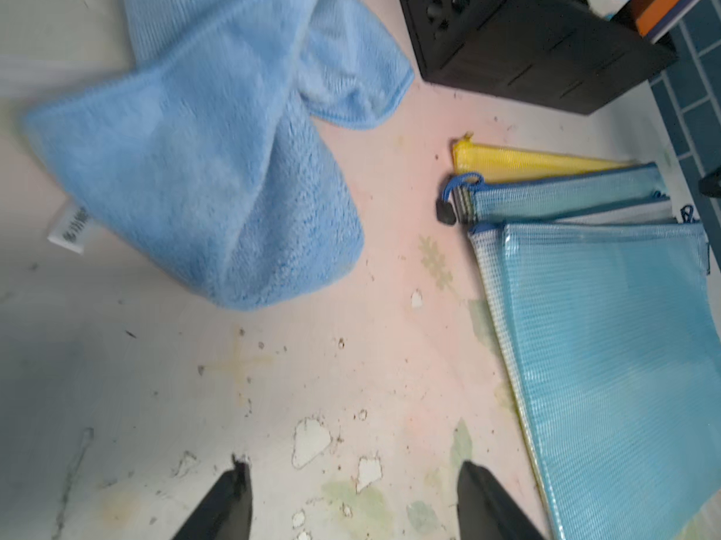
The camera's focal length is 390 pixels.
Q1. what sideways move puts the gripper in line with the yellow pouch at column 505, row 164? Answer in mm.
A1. 121 millimetres to the right.

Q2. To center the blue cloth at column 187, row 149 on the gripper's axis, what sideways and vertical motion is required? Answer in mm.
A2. 71 millimetres to the left; 47 millimetres up.

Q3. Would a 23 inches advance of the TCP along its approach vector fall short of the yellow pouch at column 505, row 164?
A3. No.

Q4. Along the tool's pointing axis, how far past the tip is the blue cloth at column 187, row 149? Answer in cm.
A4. ~10.5 centimetres.

